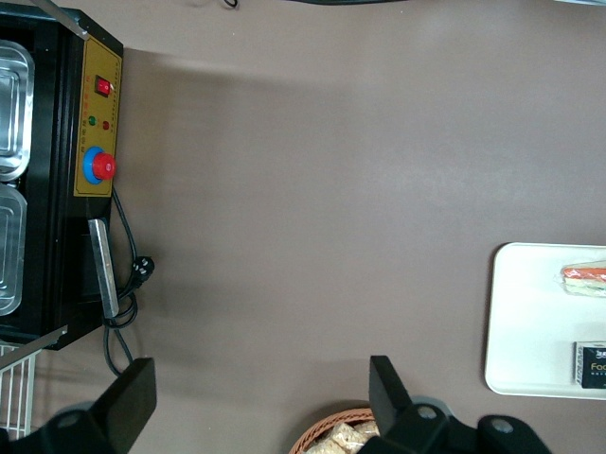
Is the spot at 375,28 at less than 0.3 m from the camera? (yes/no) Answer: no
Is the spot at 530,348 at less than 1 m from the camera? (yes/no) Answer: yes
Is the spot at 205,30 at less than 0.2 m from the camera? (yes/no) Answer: no
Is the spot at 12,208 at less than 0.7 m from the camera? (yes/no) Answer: yes
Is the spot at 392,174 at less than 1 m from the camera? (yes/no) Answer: yes
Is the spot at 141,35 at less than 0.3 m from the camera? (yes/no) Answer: no
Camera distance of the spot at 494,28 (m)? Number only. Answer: 0.560
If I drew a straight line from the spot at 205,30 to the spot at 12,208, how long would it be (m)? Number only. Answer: 0.369
